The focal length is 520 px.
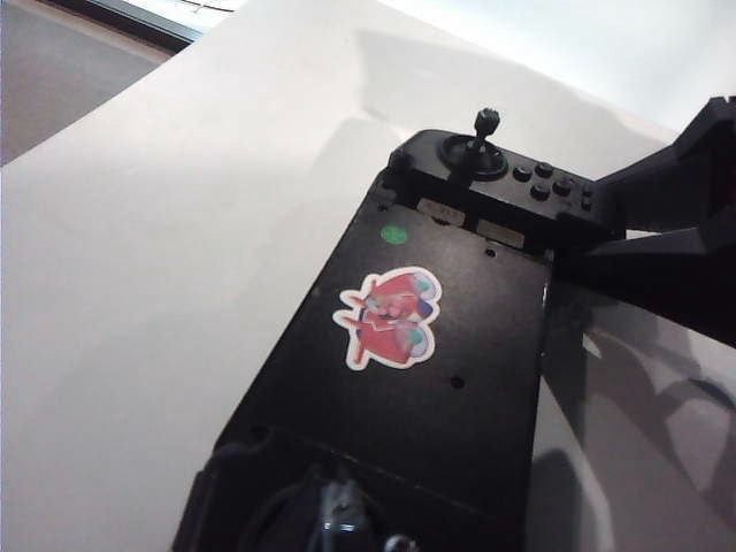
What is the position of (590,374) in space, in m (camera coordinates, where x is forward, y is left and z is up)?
(0.215, -0.087, -0.040)

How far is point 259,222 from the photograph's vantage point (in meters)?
0.22

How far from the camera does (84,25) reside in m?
1.57

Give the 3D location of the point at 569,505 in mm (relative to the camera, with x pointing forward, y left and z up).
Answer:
(174, -64, -76)

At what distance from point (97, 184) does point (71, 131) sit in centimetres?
3.7

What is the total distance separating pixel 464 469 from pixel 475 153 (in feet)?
0.44

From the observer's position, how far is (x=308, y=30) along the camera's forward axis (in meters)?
0.35

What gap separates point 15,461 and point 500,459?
0.13m

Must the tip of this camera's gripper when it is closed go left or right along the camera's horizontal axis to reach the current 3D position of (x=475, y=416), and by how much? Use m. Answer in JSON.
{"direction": "right", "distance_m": 0.037}

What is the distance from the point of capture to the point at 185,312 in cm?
18.4

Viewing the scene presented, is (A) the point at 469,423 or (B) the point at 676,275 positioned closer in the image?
(A) the point at 469,423

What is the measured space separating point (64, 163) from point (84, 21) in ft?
5.68

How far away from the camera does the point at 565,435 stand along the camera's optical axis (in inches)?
7.57

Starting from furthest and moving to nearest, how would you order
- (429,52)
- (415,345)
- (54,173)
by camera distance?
(429,52)
(54,173)
(415,345)

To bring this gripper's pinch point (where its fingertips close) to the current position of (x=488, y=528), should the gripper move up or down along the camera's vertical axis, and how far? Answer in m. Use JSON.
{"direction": "down", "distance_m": 0.021}

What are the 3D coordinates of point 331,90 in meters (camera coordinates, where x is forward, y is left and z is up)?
(0.309, 0.027, 0.111)

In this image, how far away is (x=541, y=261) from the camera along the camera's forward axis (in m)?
0.21

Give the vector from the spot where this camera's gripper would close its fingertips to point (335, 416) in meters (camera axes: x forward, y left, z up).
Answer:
(0.044, 0.002, 0.001)

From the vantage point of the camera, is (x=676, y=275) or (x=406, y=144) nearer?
(x=676, y=275)

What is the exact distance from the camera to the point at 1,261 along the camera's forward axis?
0.581ft

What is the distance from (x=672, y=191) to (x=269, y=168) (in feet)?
0.60

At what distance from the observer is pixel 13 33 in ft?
4.77

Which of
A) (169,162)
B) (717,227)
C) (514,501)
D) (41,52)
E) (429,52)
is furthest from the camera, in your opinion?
(41,52)

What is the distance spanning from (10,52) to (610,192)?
1.69 metres

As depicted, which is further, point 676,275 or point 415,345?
point 676,275

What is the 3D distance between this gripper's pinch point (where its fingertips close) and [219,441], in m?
0.04

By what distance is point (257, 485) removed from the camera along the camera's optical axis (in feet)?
0.37
